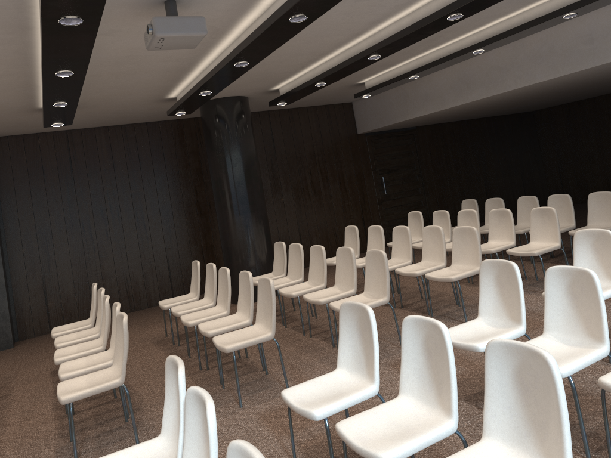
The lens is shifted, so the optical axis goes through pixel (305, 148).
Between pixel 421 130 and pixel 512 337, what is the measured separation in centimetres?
870

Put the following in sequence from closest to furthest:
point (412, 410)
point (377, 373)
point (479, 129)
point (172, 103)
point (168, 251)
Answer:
point (412, 410) → point (377, 373) → point (172, 103) → point (168, 251) → point (479, 129)

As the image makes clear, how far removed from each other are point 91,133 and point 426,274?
6030mm

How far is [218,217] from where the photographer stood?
26.7ft

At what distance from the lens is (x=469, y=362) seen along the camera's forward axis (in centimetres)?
429

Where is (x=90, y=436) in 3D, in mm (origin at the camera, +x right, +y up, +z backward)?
(-1679, -2254, -4083)

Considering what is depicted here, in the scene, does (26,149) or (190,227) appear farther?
(190,227)

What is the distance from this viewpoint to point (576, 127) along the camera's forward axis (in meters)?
12.6

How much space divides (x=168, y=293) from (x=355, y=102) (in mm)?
5286

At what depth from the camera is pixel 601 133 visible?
12028 millimetres

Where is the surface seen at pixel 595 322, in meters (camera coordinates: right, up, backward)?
(1.70, -1.02, -3.07)

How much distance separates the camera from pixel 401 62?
25.1ft

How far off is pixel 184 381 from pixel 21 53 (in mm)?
3270

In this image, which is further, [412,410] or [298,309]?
[298,309]

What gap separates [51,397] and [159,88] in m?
3.62

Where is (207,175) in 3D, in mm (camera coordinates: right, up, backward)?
(-1784, -500, -9564)

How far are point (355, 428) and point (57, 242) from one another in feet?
23.5

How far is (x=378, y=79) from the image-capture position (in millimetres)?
8485

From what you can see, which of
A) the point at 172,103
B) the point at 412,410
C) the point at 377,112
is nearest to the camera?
the point at 412,410

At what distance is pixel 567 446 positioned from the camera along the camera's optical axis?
1.90 meters

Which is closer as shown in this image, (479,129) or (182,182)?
(182,182)

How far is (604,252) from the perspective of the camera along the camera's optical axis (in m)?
4.27

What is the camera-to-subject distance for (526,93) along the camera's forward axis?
8410mm
